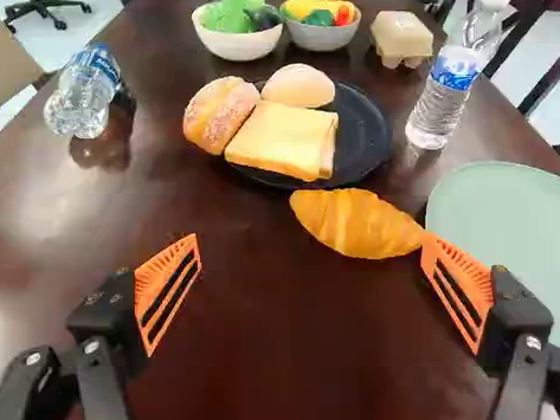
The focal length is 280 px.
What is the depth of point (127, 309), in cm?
11.0
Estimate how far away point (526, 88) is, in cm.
202.2
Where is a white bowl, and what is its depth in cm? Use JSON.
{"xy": [235, 46], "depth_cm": 48.5}
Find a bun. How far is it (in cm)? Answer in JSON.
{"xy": [297, 86], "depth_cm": 40.0}
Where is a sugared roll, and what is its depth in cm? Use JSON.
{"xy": [219, 115], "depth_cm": 32.1}
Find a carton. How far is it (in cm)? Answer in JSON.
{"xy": [403, 38], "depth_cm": 51.7}
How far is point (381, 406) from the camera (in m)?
0.207
